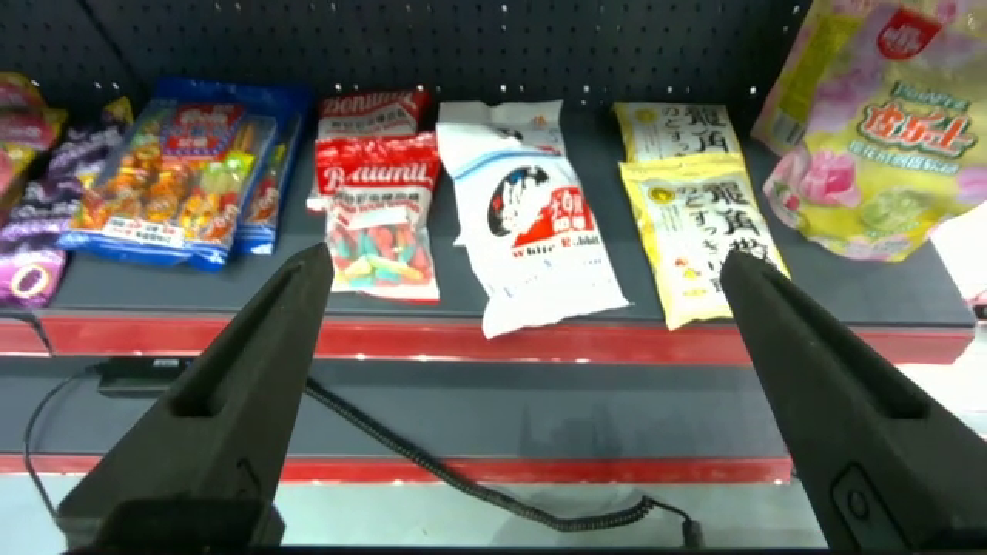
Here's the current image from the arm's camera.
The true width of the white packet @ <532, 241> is 11.4 cm.
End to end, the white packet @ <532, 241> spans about 17.7 cm.
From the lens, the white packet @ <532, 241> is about 45.0 cm away.
